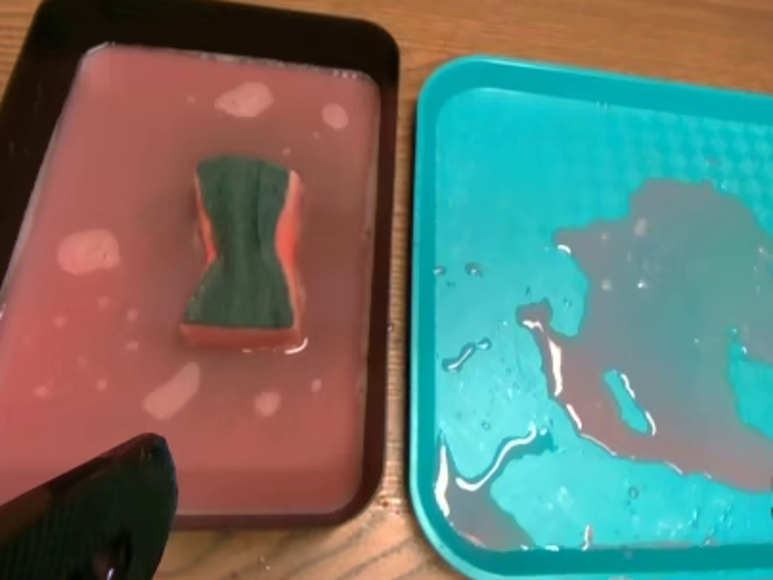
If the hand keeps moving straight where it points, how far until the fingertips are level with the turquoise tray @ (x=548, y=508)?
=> about 14.4cm
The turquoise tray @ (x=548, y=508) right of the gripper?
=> yes
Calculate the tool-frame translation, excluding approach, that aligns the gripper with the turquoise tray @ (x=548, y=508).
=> right 3.5cm and down 17.3cm
